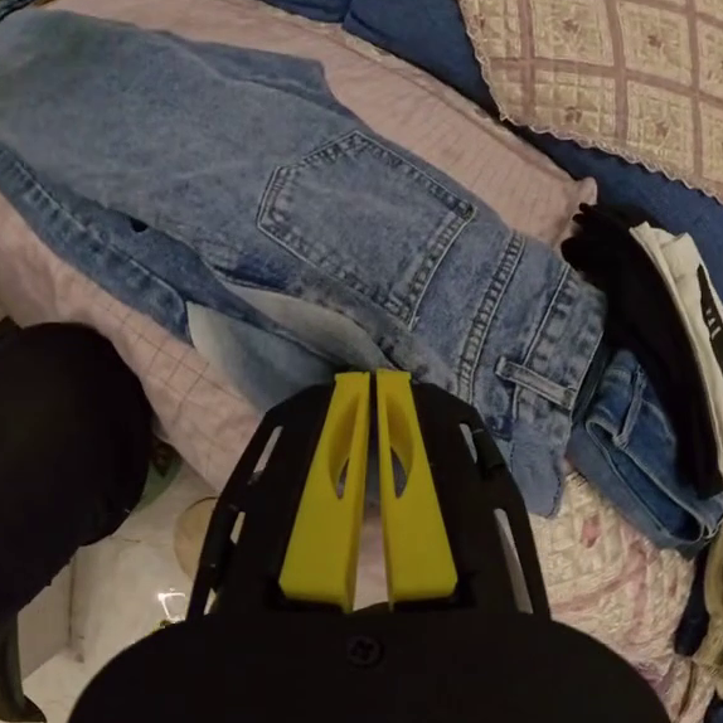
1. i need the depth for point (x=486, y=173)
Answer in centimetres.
63.3
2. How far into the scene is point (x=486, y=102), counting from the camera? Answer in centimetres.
72.6
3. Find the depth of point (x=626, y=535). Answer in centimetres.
38.4
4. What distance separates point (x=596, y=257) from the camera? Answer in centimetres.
43.9
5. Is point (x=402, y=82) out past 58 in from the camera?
No
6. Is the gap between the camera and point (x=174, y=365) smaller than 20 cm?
No
